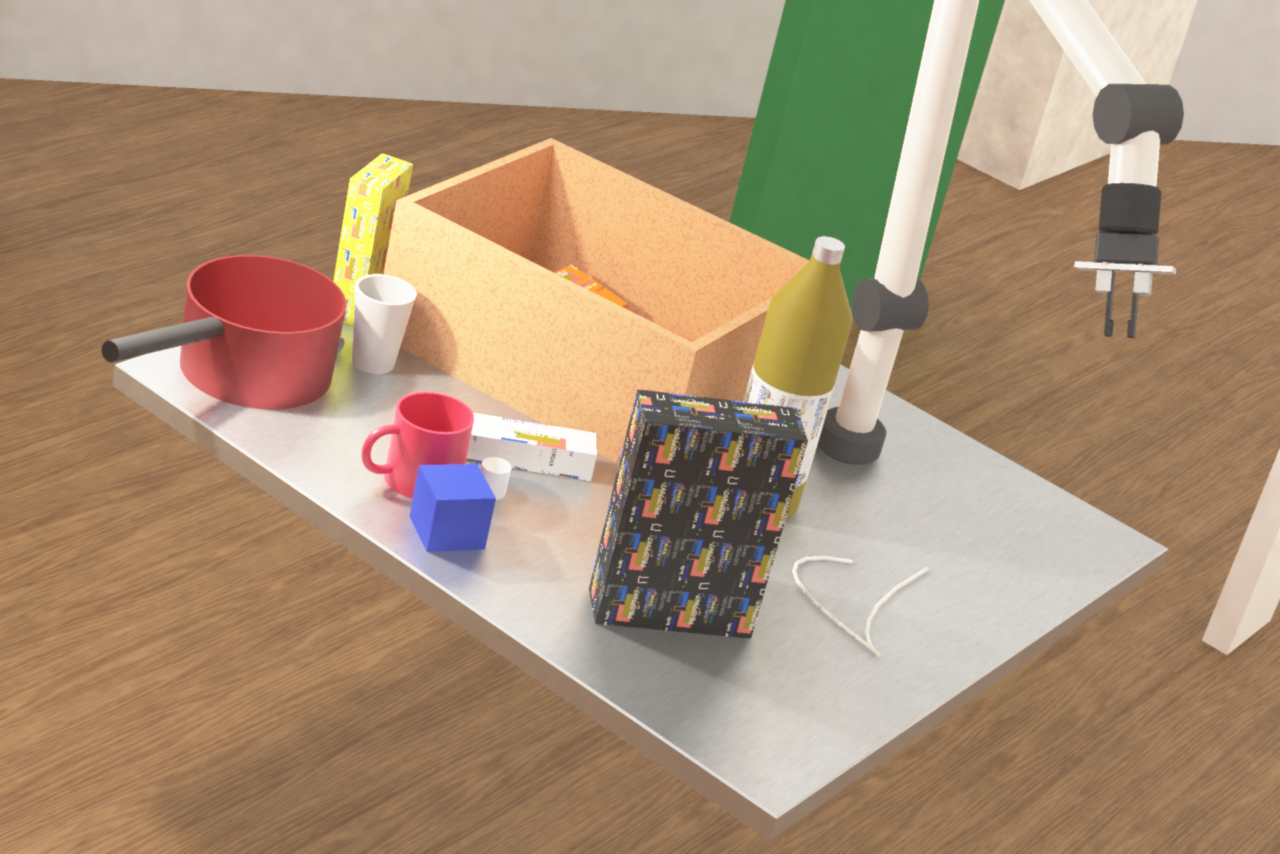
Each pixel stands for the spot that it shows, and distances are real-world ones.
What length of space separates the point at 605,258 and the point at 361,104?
86.26 inches

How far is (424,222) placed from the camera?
260.3cm

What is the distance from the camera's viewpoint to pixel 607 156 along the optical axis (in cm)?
495.6

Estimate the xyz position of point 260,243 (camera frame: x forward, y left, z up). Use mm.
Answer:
(4300, 689, 333)

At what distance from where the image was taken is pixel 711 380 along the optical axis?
8.303 ft

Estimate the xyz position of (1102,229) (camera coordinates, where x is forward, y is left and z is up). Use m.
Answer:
(2.260, -0.441, 0.188)

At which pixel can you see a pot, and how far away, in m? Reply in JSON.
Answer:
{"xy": [246, 352], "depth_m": 2.471}

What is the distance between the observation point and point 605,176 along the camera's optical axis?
280.7cm

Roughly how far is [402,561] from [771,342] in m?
0.45

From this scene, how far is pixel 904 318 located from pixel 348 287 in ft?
2.06

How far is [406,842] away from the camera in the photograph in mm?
3000

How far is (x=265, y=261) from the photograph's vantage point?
8.532ft

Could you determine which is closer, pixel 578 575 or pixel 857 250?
pixel 578 575

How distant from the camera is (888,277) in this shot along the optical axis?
8.448 feet

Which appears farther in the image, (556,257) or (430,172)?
(430,172)

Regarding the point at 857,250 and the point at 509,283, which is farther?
the point at 857,250

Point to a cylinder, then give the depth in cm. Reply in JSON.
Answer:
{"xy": [496, 475], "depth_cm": 243.7}

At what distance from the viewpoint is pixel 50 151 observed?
14.559 feet

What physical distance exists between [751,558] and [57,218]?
2.30m
